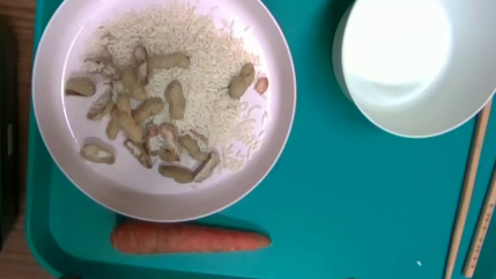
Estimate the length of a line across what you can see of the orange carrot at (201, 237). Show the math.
True size ≈ 12.5 cm
Endpoints: (111, 237), (266, 237)
Size in pixels = 266 - 111 = 155 px
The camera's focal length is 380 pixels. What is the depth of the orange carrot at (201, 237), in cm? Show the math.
Depth = focal length * true size / size in pixels = 380 * 12.5 / 155 = 30.6 cm
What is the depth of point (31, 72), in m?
0.276
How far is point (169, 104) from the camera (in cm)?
27.1
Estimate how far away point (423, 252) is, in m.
0.342
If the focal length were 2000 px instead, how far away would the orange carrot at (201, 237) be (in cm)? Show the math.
Depth = focal length * true size / size in pixels = 2000 * 12.5 / 155 = 161.3 cm
